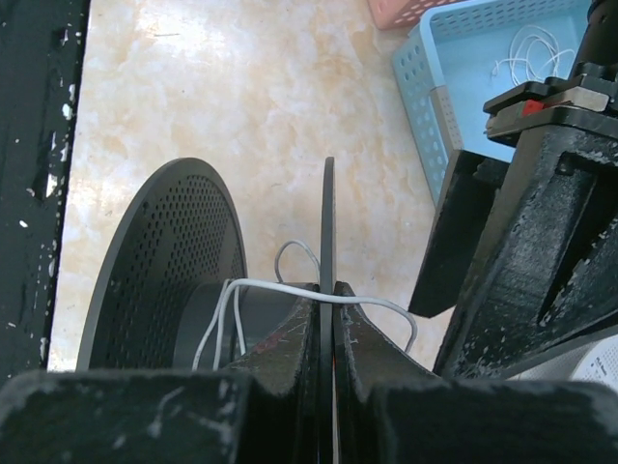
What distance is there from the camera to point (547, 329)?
115 millimetres

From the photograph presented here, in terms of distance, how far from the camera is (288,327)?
10.2cm

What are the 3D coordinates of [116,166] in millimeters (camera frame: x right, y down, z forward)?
(-160, -54, 361)

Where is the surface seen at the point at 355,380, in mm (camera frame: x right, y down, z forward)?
(8, 25, 69)

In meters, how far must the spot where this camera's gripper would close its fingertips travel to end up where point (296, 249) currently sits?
0.256

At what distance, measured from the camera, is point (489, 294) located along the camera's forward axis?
0.115 meters

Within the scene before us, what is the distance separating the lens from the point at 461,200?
0.589 feet

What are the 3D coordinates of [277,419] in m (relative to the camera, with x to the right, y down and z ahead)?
(-0.003, 0.020, 0.045)

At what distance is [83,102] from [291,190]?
18.6 cm

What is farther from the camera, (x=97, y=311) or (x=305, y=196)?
(x=305, y=196)

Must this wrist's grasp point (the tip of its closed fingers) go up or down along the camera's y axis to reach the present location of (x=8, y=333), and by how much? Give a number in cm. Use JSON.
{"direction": "down", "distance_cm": 5.7}

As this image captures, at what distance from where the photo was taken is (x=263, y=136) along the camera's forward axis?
39.5 centimetres

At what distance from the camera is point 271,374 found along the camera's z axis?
2.94 inches

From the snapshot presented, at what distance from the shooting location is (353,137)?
419 mm

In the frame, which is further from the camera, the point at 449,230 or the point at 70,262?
the point at 70,262

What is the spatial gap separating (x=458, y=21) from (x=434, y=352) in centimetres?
33.8

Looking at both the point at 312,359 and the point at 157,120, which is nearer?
the point at 312,359

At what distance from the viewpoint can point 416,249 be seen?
43.8cm

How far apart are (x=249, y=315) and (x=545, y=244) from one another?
4.61 inches

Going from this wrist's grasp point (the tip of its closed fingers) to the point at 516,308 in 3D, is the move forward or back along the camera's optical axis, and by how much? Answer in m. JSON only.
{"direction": "back", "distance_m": 0.034}

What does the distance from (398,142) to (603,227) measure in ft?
1.117

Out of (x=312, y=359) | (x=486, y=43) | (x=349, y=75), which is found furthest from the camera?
(x=486, y=43)

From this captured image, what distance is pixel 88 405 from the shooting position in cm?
3.3

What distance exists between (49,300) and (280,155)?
0.226 m

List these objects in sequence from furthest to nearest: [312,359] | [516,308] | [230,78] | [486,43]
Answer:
[486,43]
[230,78]
[516,308]
[312,359]

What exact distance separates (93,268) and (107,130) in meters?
0.115

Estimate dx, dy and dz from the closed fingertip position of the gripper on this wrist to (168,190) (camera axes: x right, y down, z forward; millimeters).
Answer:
(-63, -38, 22)
